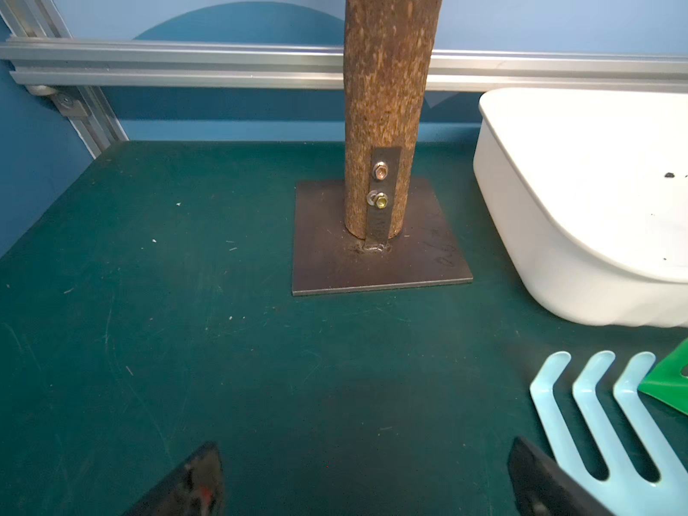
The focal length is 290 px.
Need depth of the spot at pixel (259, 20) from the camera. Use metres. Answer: 0.337 metres
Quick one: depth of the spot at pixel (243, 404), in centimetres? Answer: 16.9 centimetres
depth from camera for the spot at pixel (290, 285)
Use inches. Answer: 8.8 inches
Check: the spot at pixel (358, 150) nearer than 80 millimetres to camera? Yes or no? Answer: No
